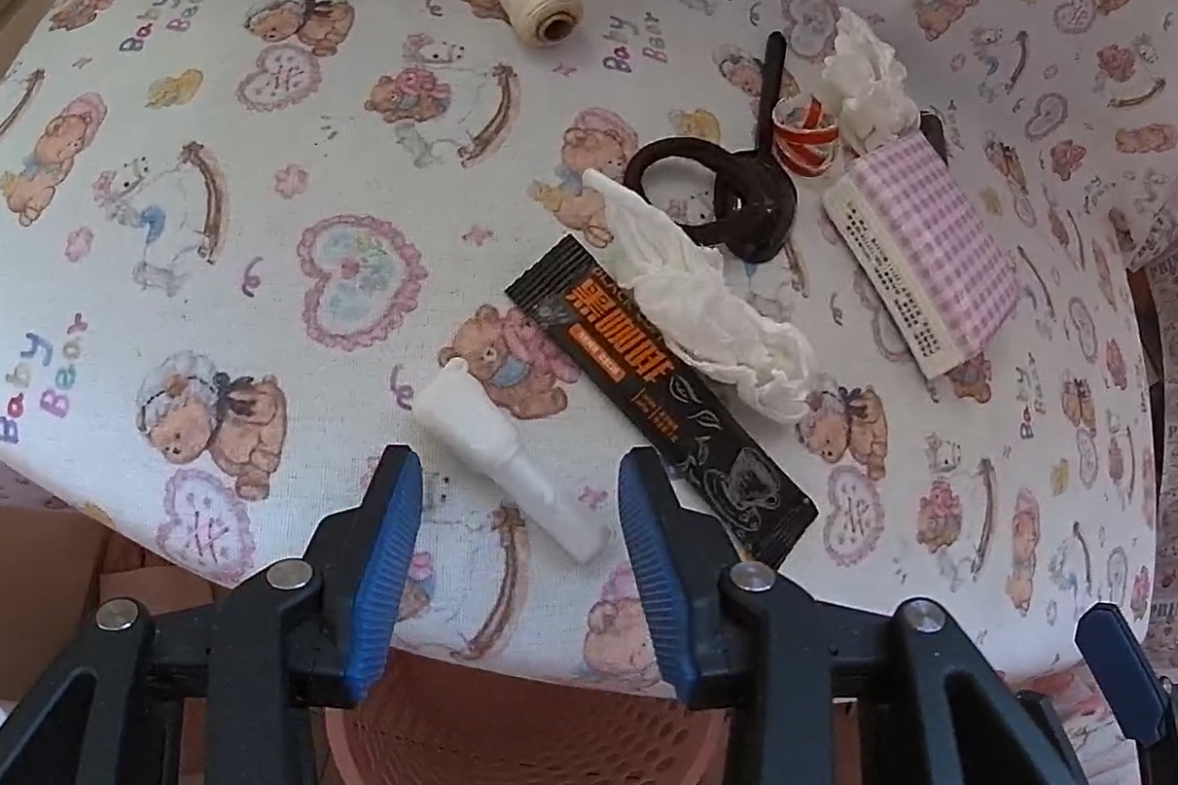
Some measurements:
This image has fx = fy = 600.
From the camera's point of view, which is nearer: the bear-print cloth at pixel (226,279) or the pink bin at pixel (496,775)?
bear-print cloth
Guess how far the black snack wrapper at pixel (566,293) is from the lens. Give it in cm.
14.5
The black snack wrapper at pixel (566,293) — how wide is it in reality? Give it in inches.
0.8
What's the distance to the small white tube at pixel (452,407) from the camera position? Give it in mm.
125
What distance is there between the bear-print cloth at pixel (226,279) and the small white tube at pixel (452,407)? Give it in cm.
6.6
